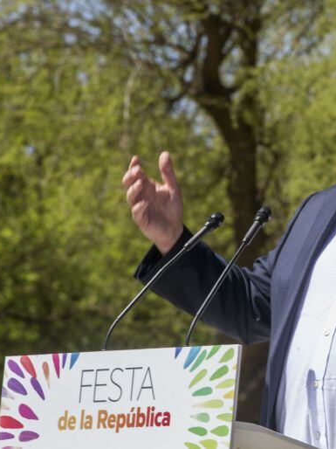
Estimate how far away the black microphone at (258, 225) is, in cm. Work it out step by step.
Edge pixels: (267, 206), (246, 245)
Physical span across the line of sight ≈ 12.5 cm
Apparent span = √((267 - 246)² + (245 - 206)²) = 44 px
Focal length ≈ 1960 px
Depth = focal length × physical span / apparent span = 1960 × 12.5 / 44 = 556.8 cm
